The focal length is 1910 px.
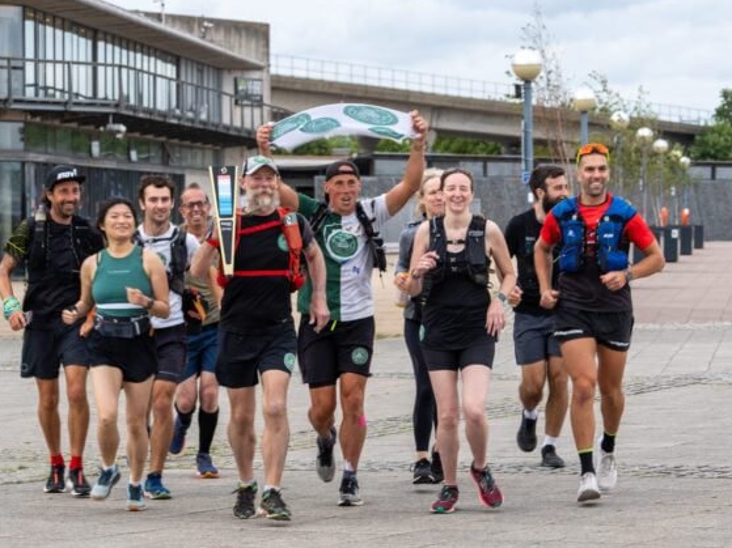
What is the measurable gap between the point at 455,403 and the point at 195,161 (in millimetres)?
57936

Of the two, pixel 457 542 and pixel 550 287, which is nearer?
pixel 457 542

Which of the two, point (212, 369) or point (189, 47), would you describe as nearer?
point (212, 369)

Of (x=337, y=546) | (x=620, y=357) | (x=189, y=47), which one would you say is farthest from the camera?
(x=189, y=47)

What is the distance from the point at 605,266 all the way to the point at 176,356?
8.18ft

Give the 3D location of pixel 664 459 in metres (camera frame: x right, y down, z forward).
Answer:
(1.82, 1.13, 11.67)

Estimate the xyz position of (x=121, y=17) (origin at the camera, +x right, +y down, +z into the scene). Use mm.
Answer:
(-7239, -7589, 56365)

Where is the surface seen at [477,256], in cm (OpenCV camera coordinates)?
(57, -9, 988)

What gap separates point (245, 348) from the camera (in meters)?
9.65

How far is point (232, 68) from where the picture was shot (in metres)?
71.8

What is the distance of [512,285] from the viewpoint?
10195mm

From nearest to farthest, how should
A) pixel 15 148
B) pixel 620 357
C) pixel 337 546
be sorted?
1. pixel 337 546
2. pixel 620 357
3. pixel 15 148

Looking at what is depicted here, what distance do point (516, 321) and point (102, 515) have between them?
3234mm

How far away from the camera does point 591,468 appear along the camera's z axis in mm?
9754

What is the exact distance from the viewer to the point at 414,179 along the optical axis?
1059cm

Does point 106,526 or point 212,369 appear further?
point 212,369

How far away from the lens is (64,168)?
11.0m

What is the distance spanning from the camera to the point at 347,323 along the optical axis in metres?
10.1

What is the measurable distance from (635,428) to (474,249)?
427 cm

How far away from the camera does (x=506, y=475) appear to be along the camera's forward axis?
11.2m

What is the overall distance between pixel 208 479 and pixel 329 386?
1.62 m

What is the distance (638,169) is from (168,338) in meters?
52.5

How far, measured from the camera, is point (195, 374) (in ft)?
38.8
